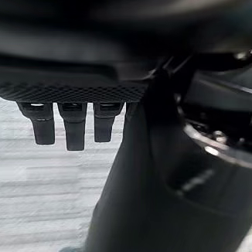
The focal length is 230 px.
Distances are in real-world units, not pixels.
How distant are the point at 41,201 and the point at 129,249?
0.518 metres

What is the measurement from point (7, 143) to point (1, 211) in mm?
158

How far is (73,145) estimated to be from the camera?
20.1cm

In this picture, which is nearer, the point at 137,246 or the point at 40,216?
the point at 137,246

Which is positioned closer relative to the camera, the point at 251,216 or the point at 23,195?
the point at 251,216

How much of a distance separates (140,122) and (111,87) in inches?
0.61

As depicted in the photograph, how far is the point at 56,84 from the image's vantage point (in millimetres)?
71

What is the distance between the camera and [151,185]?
0.237 feet

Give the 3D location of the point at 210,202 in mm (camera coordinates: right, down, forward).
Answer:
(23, 21, 67)

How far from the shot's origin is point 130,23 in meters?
0.053

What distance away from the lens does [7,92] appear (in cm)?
8.0

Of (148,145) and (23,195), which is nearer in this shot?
(148,145)

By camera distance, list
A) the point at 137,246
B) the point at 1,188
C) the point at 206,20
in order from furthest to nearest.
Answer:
the point at 1,188
the point at 137,246
the point at 206,20

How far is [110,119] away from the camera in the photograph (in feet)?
0.494

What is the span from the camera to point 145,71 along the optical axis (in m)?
0.070

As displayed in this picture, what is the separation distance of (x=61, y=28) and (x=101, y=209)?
0.229 feet

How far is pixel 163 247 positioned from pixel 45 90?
0.065 metres

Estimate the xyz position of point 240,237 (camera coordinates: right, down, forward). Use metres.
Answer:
(0.034, 0.034, 0.075)

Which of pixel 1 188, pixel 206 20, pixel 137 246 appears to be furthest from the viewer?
pixel 1 188

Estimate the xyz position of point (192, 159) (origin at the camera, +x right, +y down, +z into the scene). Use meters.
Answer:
(0.018, 0.009, 0.065)

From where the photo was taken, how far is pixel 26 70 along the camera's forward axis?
60 millimetres

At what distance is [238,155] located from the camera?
64mm

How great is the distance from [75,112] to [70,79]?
6.6 centimetres
